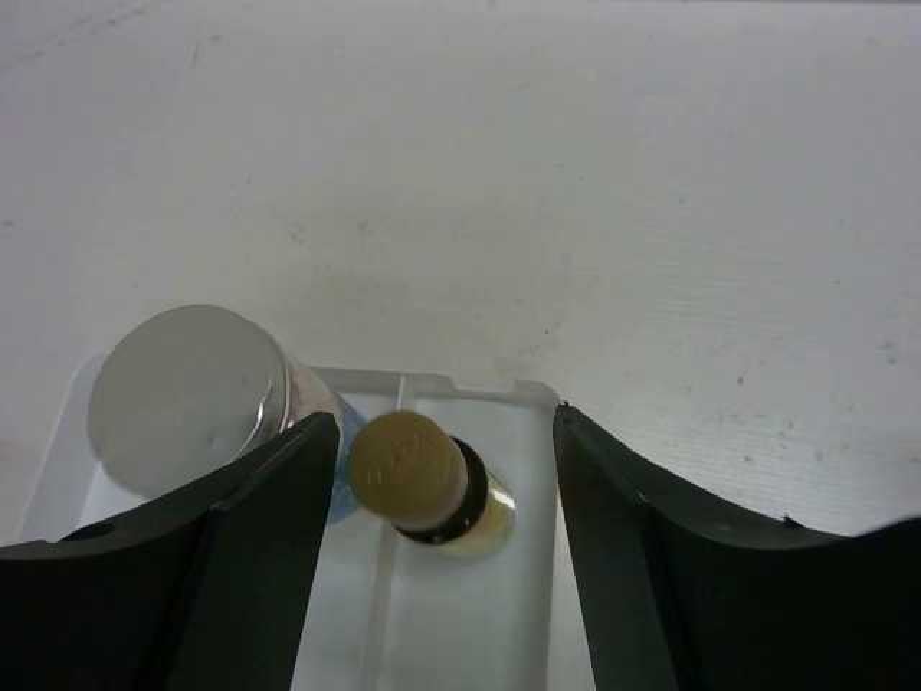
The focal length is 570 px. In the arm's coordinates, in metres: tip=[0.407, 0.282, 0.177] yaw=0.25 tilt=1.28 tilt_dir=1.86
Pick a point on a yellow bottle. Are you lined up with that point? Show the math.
Yellow bottle: pixel (410, 472)
Going straight down, the gripper lands at: (444, 423)
Error right in the picture ≈ -0.007 m
Error up in the picture ≈ -0.013 m
Picture right, in the arm's axes = (cos(yaw), sin(yaw)) = (cos(0.25), sin(0.25)) = (0.969, 0.247)
Picture up, in the arm's axes = (-sin(yaw), cos(yaw)) = (-0.247, 0.969)
Move = error right × picture right + error up × picture up = -0.007 × (0.969, 0.247) + (-0.013) × (-0.247, 0.969) = (-0.004, -0.014) m
Target = tip + move = (0.407, 0.282) + (-0.004, -0.014) = (0.403, 0.268) m
Length of the move = √((-0.004)² + (-0.014)²) = 0.015 m
Lined up (within 0.02 m)? 0.015 < 0.02, so yes
